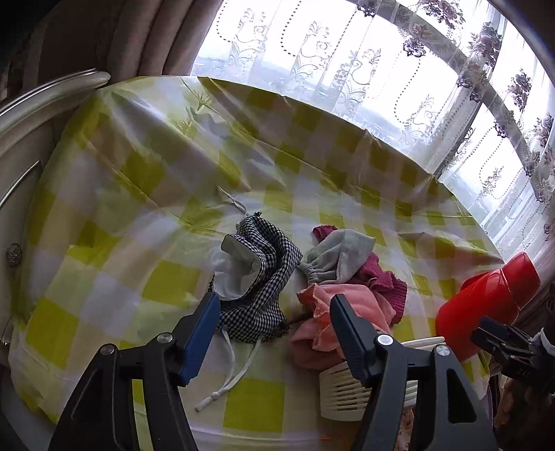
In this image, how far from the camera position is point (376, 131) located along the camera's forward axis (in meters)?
0.486

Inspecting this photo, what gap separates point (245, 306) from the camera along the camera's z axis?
199 millimetres

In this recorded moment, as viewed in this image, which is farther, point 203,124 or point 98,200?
point 203,124

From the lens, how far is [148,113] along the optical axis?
0.203m

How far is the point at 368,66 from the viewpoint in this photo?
0.370 m

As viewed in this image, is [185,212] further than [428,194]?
No

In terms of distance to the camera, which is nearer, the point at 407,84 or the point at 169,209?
the point at 169,209

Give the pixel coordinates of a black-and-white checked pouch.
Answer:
(263, 277)

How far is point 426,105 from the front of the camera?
0.393 m

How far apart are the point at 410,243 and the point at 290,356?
0.435 meters

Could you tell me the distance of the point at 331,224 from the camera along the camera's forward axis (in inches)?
15.82

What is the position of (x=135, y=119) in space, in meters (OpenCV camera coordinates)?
(-0.168, -0.145, 0.190)

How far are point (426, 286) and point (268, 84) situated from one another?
594mm

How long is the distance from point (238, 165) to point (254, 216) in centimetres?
15.5

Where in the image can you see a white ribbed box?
(350, 392)

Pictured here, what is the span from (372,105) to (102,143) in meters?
0.588

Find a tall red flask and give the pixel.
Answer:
(485, 312)

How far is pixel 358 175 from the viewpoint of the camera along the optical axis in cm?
47.7

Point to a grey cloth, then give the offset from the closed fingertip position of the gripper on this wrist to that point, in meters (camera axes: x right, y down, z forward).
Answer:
[338, 255], offset (0.087, -0.013, 0.148)

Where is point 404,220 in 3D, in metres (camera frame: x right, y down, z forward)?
(0.351, -0.051, 0.495)

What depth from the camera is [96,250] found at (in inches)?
6.97
